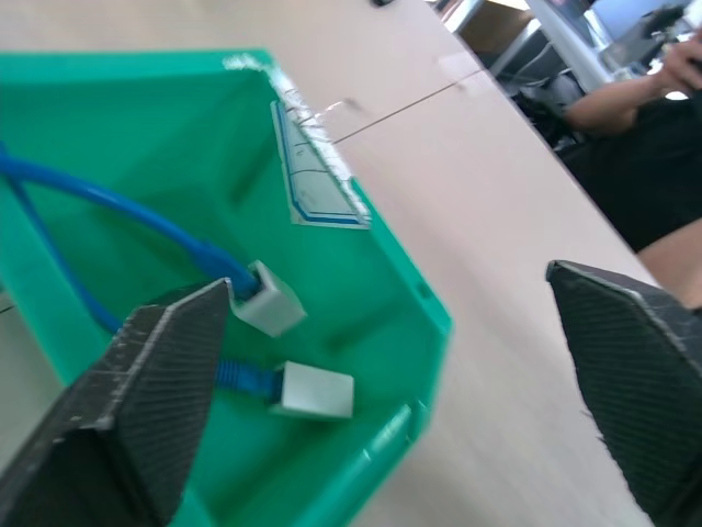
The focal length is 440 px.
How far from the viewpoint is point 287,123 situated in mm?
186

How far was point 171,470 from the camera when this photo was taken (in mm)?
68

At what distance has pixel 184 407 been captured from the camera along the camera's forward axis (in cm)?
7.3

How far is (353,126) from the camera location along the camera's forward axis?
1.161ft

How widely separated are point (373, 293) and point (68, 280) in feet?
0.379

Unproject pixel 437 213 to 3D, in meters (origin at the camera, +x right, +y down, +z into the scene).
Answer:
(0.071, -0.042, 0.356)

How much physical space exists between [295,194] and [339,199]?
23 mm

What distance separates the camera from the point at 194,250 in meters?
0.173

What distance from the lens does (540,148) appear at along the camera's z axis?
57.0 cm

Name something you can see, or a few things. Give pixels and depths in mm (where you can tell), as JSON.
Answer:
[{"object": "blue cable", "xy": [121, 202]}, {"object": "seated person", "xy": [647, 143], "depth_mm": 868}, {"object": "white coupler", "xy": [269, 300], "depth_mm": 202}]

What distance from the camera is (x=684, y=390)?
0.199 ft

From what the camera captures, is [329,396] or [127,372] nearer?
[127,372]

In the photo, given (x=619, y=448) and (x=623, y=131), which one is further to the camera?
(x=623, y=131)

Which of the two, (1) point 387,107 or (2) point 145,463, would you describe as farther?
(1) point 387,107

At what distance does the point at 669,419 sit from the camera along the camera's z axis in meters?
0.063

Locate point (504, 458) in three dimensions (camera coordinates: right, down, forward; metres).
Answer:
(0.095, 0.120, 0.268)

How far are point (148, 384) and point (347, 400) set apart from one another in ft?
0.505

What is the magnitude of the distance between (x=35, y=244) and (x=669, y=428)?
0.474ft
